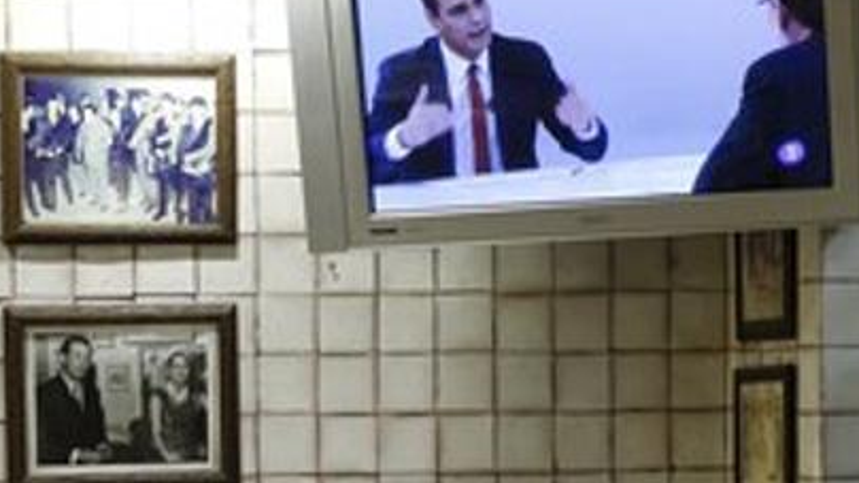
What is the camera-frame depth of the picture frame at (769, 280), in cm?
577.3
